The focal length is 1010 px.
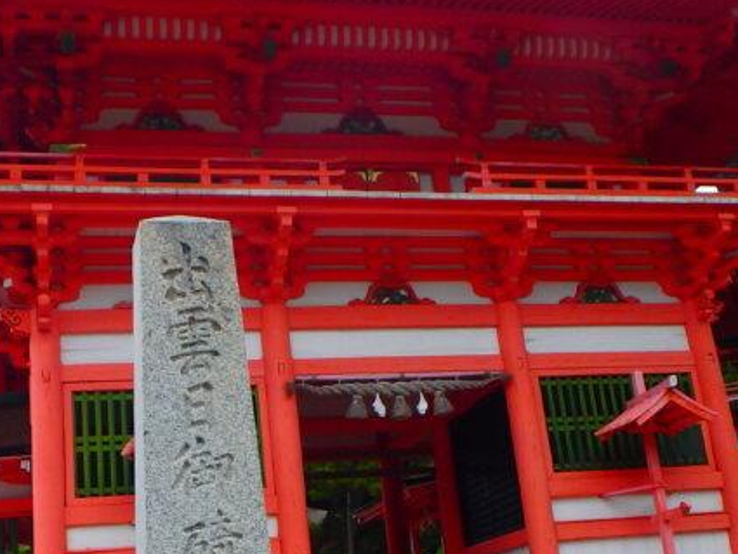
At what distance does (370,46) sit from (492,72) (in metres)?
1.49

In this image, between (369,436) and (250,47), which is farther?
(369,436)

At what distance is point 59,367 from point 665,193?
270 inches

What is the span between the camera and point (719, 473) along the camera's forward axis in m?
10.9

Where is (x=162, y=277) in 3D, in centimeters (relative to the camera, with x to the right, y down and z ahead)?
(-93, 0, 445)

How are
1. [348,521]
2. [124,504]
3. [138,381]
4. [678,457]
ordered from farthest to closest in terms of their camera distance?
[348,521], [678,457], [124,504], [138,381]

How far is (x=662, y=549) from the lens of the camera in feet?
33.9

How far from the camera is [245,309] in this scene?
10304 mm

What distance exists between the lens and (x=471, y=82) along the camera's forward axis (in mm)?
12202

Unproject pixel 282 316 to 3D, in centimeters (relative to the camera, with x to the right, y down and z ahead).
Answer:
(-90, 42, 1024)

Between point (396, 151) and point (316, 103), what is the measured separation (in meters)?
1.10

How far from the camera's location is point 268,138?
11.7 m

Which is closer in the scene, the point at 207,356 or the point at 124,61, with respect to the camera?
the point at 207,356

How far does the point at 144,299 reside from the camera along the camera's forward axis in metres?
4.38

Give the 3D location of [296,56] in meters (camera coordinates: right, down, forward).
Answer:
(-0.86, -2.50, 11.71)

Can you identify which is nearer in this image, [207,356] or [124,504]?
[207,356]

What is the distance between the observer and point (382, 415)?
33.9 ft

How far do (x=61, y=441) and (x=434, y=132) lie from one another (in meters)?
5.90

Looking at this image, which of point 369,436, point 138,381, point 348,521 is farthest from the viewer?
point 348,521

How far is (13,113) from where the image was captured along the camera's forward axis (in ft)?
36.3

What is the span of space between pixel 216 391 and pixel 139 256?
73cm

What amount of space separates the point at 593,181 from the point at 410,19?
2762 mm

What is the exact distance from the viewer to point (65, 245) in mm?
9592
